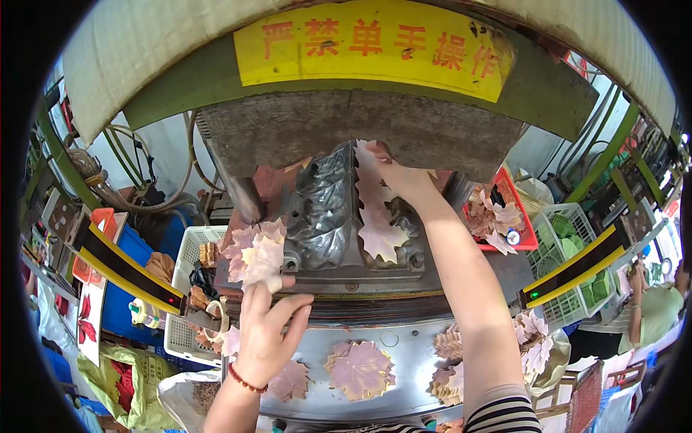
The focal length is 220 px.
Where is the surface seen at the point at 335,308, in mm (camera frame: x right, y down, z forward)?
(-40, 147, 357)

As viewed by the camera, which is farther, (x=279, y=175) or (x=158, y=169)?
(x=158, y=169)

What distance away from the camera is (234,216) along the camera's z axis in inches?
15.14

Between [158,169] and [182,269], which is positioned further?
[158,169]

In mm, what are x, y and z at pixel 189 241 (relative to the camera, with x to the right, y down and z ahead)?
(-639, 76, 660)

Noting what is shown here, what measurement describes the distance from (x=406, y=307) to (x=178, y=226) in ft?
3.73

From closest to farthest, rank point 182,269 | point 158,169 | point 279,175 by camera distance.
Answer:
point 279,175 → point 182,269 → point 158,169

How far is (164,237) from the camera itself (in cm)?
79.8

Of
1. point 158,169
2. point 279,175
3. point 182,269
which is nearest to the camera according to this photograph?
point 279,175

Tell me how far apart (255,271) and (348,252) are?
166mm

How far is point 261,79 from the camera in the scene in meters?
0.07

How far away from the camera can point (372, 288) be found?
33.1cm

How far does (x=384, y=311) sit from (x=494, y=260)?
0.32 m

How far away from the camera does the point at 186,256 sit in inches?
25.07

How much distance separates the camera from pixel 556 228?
0.61 m

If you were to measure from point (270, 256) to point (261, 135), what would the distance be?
10.70 inches

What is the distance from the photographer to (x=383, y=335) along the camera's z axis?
38.4 cm

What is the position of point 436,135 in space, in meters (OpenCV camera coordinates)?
(0.047, -0.052, 0.122)

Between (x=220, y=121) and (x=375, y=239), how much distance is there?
24.5cm

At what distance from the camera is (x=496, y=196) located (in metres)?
0.58

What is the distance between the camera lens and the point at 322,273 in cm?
30.5

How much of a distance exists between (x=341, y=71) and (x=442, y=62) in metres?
0.04
